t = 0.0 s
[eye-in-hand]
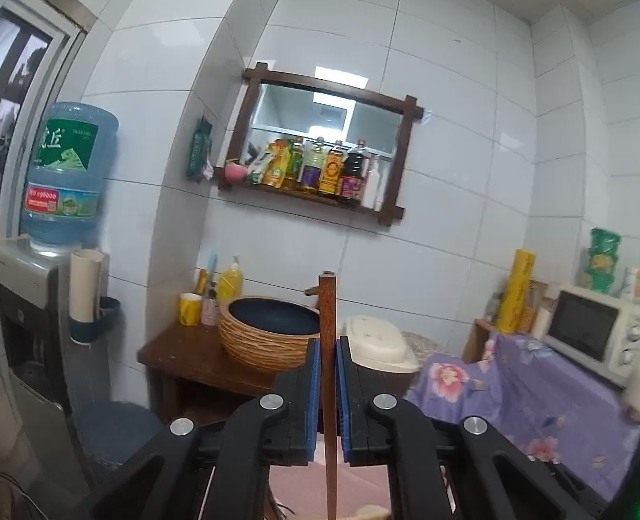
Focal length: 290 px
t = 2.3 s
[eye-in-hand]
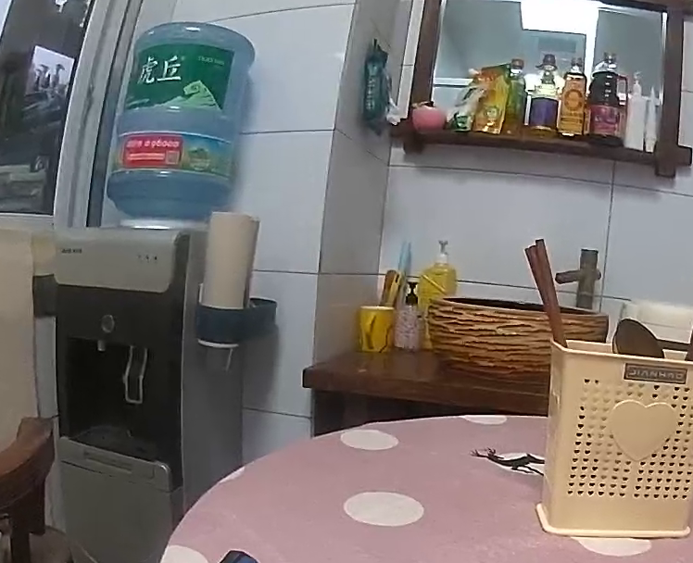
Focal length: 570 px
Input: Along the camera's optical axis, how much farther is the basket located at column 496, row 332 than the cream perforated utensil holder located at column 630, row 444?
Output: Approximately 630 millimetres.
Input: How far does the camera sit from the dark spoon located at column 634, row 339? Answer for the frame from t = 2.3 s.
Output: It's 394 millimetres away.
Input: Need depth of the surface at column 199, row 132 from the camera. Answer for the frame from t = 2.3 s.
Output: Somewhere near 1040 millimetres.
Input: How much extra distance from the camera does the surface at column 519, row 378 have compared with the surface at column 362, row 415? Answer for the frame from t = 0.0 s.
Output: Approximately 727 millimetres.
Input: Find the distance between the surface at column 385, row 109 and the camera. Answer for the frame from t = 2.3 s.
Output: 1260 millimetres.
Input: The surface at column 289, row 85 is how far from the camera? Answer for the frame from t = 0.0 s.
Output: That's 1061 millimetres.
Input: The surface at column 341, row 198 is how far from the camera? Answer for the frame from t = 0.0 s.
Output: The surface at column 341, row 198 sits about 1053 millimetres away.
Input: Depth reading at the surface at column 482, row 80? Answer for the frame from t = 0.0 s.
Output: 1092 millimetres from the camera.
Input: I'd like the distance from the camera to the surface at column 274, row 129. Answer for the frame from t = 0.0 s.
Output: 1111 millimetres.
